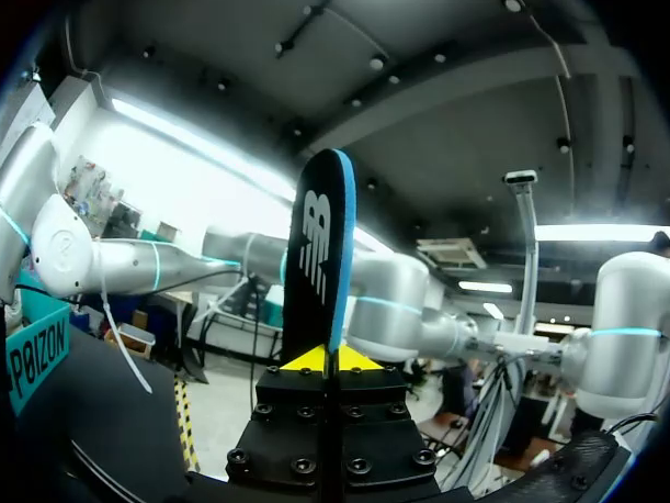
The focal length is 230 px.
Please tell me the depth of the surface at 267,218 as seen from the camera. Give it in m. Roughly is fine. 3.21
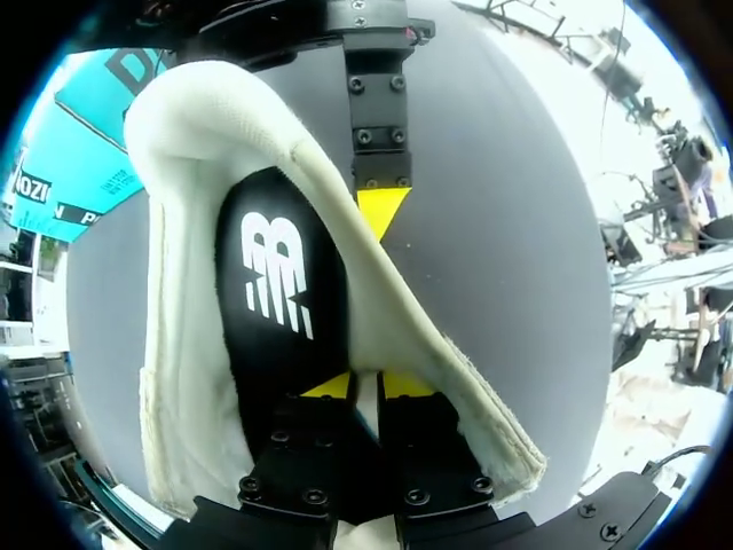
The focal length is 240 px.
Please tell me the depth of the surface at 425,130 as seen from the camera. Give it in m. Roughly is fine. 0.15
